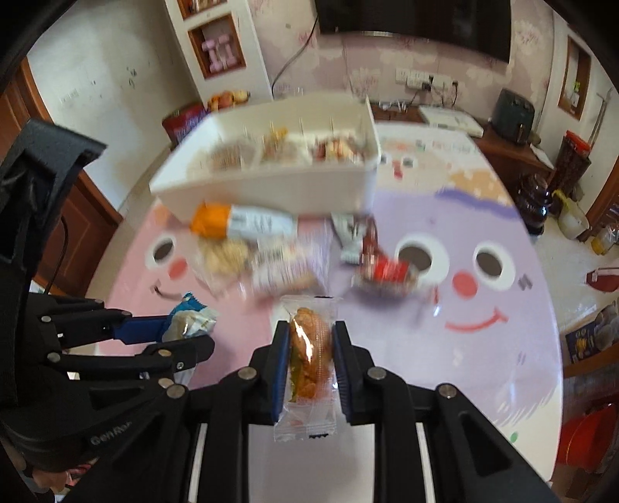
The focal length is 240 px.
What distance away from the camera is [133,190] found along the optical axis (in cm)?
166.2

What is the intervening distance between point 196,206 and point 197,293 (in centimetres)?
11.9

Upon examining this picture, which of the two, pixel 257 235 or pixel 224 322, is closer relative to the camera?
pixel 224 322

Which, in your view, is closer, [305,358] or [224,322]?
[305,358]

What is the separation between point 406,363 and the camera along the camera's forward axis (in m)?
0.191

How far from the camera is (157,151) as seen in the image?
1865mm

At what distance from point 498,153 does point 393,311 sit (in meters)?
1.250

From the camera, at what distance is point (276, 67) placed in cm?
100.4

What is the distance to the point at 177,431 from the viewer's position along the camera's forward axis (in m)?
0.047

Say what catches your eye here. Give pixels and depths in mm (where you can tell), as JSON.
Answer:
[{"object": "clear-wrapped brown pastry", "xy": [309, 348]}, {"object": "table cover", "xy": [483, 348], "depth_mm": 180}, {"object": "red wrapper", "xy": [387, 268], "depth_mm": 200}, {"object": "blue packet", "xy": [190, 319], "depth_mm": 137}]

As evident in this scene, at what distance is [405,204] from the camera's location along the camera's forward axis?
28.7 centimetres

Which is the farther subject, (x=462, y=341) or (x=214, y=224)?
(x=214, y=224)

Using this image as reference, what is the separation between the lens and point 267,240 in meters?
0.264

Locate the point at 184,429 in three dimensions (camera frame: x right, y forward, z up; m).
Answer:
(-0.039, 0.052, -0.050)

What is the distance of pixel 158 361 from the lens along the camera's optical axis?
90 mm

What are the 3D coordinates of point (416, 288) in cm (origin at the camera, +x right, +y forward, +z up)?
(11.1, 22.7, -2.2)

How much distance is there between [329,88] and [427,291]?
139.2cm

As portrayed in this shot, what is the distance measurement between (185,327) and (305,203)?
19.3 cm
